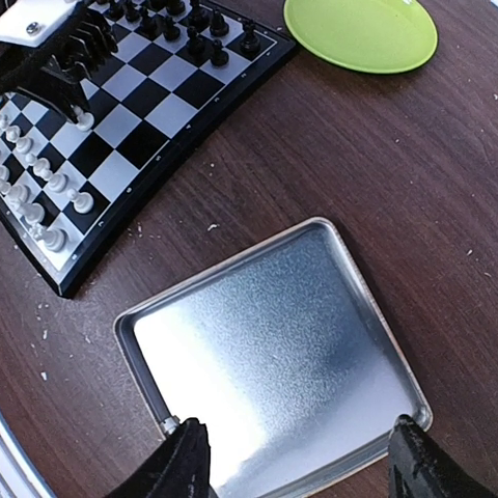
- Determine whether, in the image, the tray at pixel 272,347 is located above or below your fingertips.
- The tray at pixel 272,347 appears above the fingertips in the image.
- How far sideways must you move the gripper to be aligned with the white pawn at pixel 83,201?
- Maybe 15.4 centimetres left.
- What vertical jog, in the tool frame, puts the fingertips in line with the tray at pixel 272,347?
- The up/down move of the end effector in its own frame that lines it up with the tray at pixel 272,347 is 6.6 centimetres down.
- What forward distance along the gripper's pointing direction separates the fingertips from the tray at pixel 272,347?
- Close to 12.0 centimetres.
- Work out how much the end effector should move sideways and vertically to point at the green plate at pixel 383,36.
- 8.5 centimetres right and 15.6 centimetres up to line up with the green plate.
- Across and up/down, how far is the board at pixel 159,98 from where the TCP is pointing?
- That's 10.9 centimetres left and 9.5 centimetres up.
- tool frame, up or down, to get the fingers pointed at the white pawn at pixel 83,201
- For pointing at the white pawn at pixel 83,201, the required vertical shift in the end effector's frame is up.
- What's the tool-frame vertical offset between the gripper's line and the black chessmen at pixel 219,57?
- Just 12.6 centimetres up.
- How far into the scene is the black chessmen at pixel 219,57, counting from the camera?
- The depth is 25.7 centimetres.
